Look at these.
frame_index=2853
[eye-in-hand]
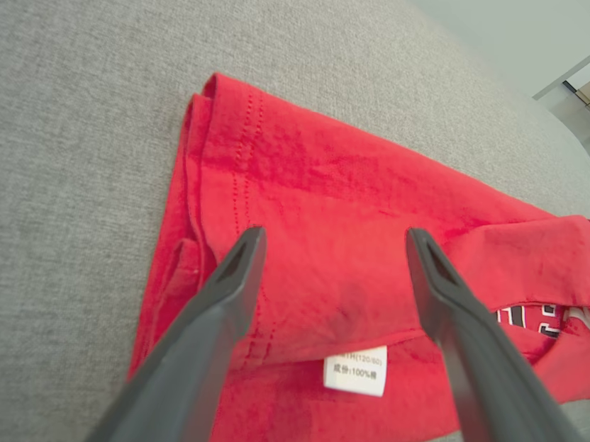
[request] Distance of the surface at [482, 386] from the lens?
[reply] 5.9 cm.
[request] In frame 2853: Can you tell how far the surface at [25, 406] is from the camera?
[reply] 9.6 cm.
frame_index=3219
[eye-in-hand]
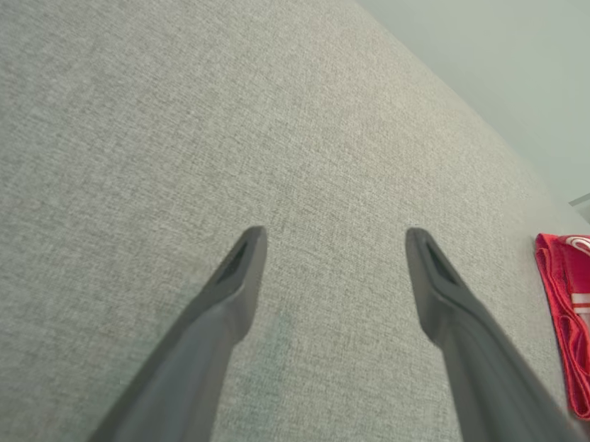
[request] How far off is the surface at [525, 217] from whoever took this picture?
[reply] 29.8 cm.
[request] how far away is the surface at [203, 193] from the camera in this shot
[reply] 13.7 cm.
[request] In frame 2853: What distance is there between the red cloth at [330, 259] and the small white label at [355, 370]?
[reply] 4.1 cm.
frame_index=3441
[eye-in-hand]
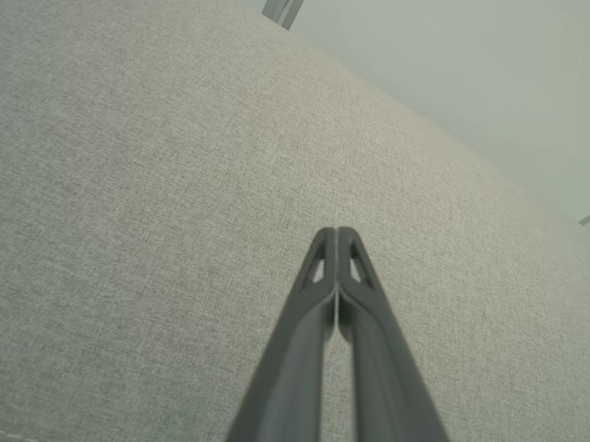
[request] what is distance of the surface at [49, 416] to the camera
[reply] 14.3 cm.
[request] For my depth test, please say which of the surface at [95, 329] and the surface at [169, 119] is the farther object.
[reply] The surface at [169, 119].
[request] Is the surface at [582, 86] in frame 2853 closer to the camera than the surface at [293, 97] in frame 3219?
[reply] No.
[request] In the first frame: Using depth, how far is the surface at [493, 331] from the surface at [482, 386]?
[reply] 1.2 cm.
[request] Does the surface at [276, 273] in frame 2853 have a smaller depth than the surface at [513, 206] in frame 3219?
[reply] Yes.
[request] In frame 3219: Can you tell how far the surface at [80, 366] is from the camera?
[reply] 10.4 cm.
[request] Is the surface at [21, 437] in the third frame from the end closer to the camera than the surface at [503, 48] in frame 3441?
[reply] Yes.
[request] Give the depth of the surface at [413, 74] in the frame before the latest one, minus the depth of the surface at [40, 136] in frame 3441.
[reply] 11.9 cm.
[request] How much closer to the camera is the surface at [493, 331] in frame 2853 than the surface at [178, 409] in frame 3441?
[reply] 9.3 cm.
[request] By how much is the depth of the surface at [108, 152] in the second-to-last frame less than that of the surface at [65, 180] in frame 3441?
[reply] 5.6 cm.
